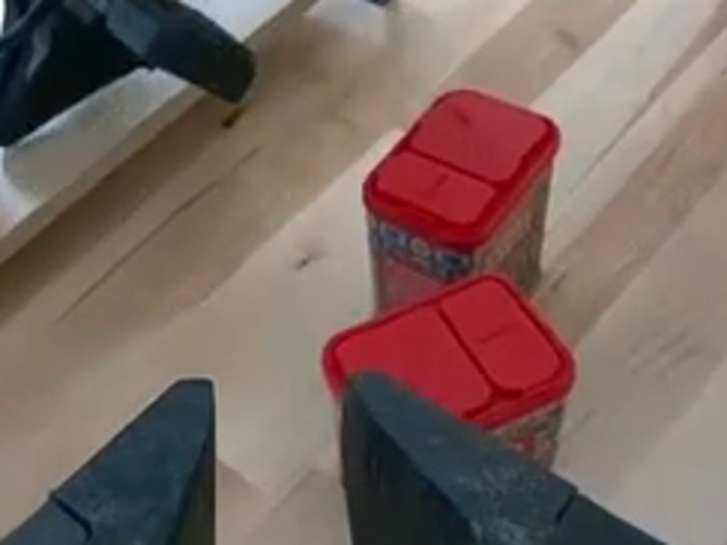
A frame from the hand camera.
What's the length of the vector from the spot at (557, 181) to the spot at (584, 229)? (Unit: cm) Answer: 2.9 cm
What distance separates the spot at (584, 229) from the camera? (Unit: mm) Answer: 429 mm
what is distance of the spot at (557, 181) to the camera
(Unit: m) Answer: 0.446 m
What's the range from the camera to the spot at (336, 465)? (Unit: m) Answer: 0.365 m
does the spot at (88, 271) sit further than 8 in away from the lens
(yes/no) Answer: yes
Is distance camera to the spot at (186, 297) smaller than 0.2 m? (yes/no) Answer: no
